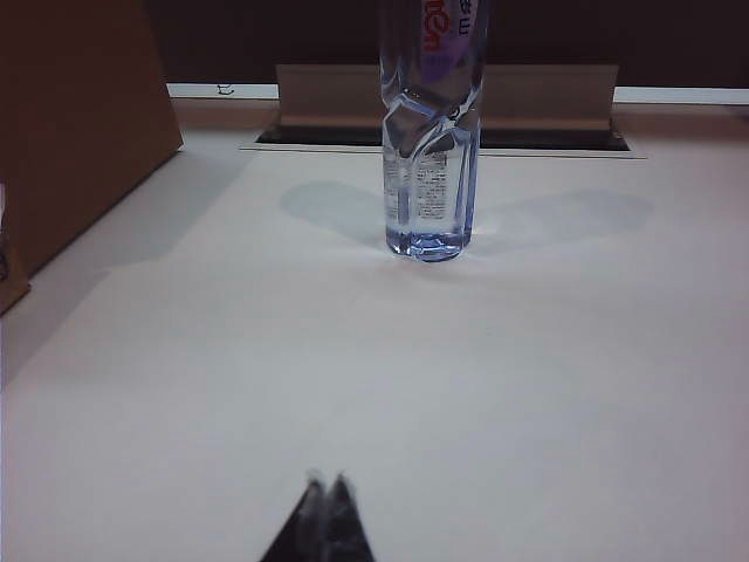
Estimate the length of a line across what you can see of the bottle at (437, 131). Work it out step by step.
True span ≈ 6.0 cm
Opposite edges: (382, 131), (480, 131)
Span in pixels = 480 - 382 = 98 px
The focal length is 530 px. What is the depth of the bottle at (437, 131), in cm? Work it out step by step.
Depth = focal length × true span / span in pixels = 530 × 6.0 / 98 = 32.4 cm
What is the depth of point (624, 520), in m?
0.213
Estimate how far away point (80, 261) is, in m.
0.380
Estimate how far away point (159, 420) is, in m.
0.261
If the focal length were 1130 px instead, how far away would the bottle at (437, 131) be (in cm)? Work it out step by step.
Depth = focal length × true span / span in pixels = 1130 × 6.0 / 98 = 69.2 cm
